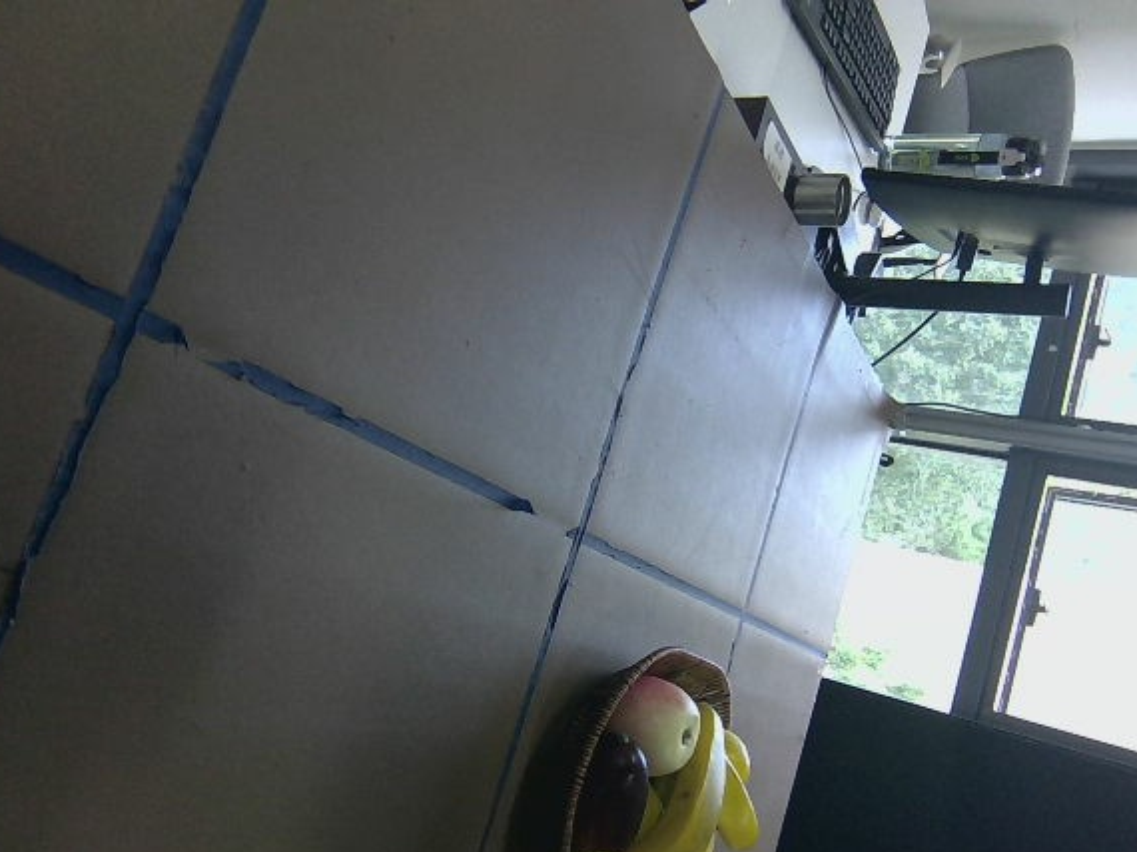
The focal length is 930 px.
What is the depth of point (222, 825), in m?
0.463
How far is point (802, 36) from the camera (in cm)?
112.9
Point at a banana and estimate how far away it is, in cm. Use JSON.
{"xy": [741, 827], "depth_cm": 81.6}
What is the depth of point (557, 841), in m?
0.692
